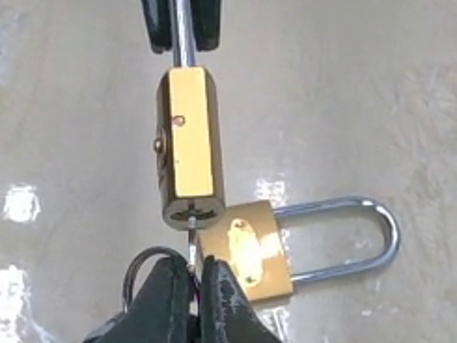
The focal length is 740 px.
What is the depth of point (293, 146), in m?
0.45
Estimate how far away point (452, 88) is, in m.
0.47
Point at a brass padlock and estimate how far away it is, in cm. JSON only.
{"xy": [245, 239], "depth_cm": 40.7}
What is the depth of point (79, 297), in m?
0.41
